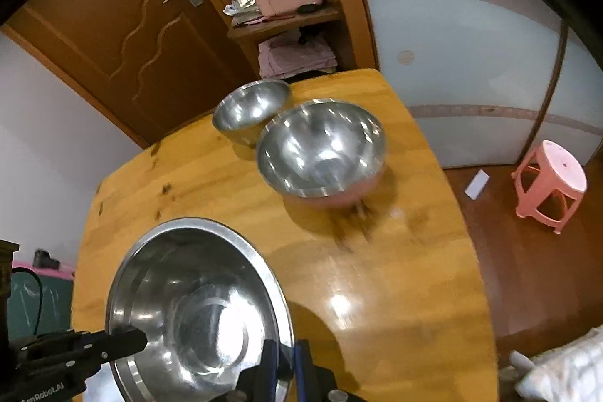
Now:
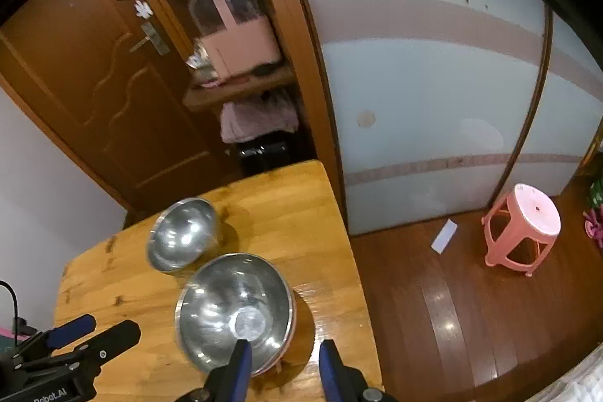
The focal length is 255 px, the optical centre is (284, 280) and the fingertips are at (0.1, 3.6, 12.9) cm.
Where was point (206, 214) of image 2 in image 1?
[277, 91]
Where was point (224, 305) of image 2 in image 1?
[306, 148]
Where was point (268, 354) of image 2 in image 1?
[359, 180]
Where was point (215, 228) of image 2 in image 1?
[285, 103]
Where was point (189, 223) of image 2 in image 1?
[258, 100]
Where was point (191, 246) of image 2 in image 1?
[261, 117]
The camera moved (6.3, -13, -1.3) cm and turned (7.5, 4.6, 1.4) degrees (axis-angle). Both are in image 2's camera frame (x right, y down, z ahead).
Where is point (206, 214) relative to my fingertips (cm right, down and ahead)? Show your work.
In image 1: (277, 91)
Lens distortion: too large to triangulate
Depth by eye ≈ 31.0 cm
Right of the camera ≈ -10.1 cm
Down from the camera ≈ -8.6 cm
From the fingertips = (right, down, depth) - fingertips = (-10.1, -8.6, 31.0) - (0.1, 3.6, 12.9) = (-10.2, -12.2, 18.1) cm
Is that point where the fingertips would close? no
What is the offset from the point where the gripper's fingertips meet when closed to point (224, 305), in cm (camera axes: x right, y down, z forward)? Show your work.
In image 1: (306, 148)
Lens distortion: too large to triangulate
Depth by eye ≈ 26.6 cm
Right of the camera ≈ -6.4 cm
Down from the camera ≈ 2.7 cm
From the fingertips = (right, down, depth) - fingertips = (-6.4, 2.7, 26.6) - (0.1, 3.6, 12.9) = (-6.5, -0.9, 13.7) cm
Is that point where the fingertips would close? no
